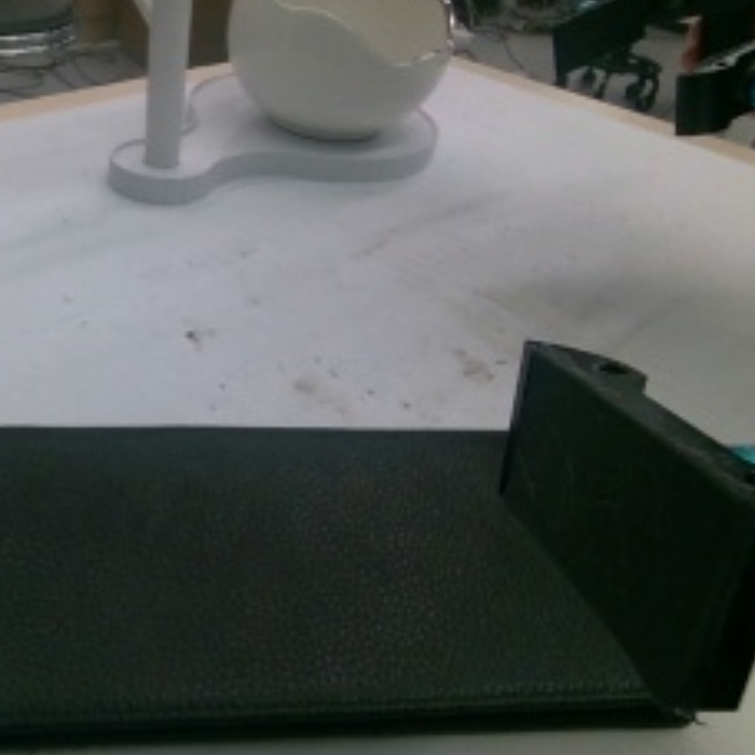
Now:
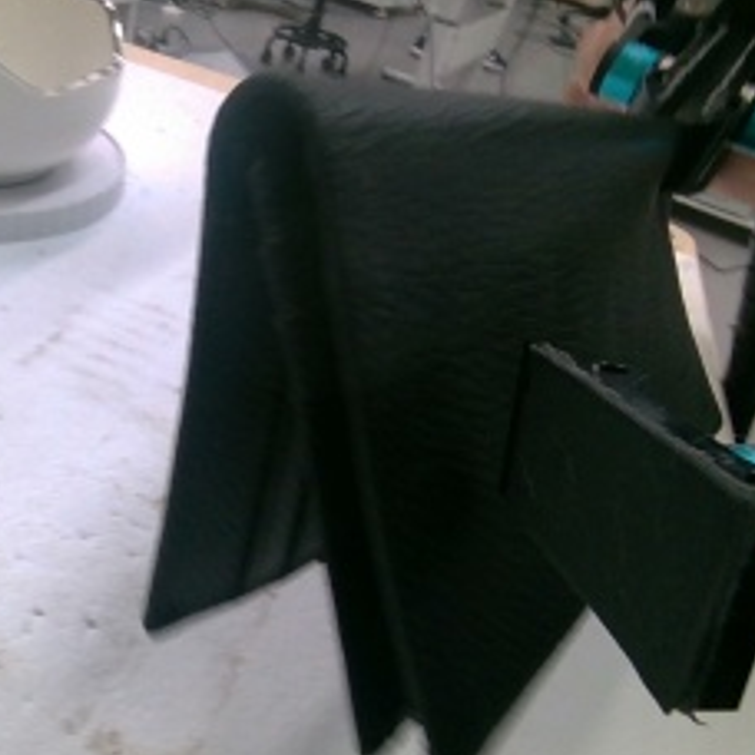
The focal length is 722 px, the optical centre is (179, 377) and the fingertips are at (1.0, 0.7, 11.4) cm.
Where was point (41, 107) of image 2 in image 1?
[390, 75]
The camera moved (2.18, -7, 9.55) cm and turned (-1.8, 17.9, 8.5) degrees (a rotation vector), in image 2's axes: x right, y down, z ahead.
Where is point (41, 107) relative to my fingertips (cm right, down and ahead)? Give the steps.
Match in image 1: (390, 75)
Lens distortion: small
Corrected for the turn = (390, 75) rotated by (1.8, -17.9, -8.5) degrees = (113, 47)
Parallax in x = 113 − 41 = 72 px
Pixels from centre = 113 − 179 = -66 px
Depth = (focal length × move right − pixels from centre × move ahead) / parallax = (722 × 2.18 − (-66) × 9.55) / 72 = (1573.96 − (-630.3)) / 72 = 2204.26 / 72 = 30.6 cm
Right of the camera = (x − centre x) × depth / focal length = (41 − 179) × 30.6 / 722 = -5.8 cm
Down from the camera = (y − centre y) × depth / focal length = (107 − 377) × 30.6 / 722 = -11.4 cm
Offset = (right, down, depth) − fingertips = (-5.8, -11.4, 30.6) − (1.0, 0.7, 11.4) = (-6.8, -12.1, 19.2) cm
Is that point where the fingertips would close? no
